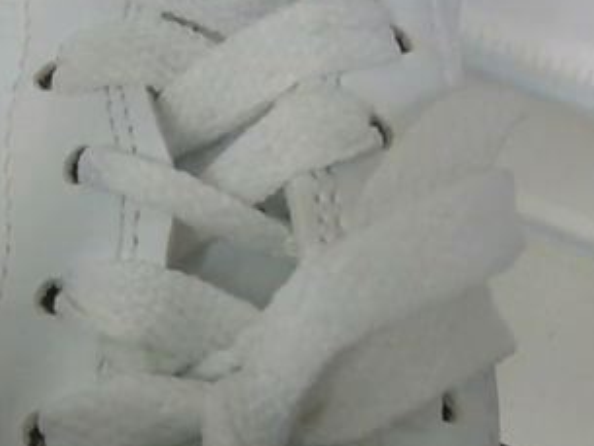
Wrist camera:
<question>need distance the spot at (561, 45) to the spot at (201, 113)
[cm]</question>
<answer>16.2 cm</answer>
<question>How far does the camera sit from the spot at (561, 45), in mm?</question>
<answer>219 mm</answer>
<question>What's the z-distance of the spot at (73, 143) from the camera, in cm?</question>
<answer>8.2 cm</answer>
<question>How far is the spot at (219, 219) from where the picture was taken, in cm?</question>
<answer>7.8 cm</answer>
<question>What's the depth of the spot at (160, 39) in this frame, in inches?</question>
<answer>3.4 in</answer>
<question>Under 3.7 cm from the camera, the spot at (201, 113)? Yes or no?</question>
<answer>no</answer>
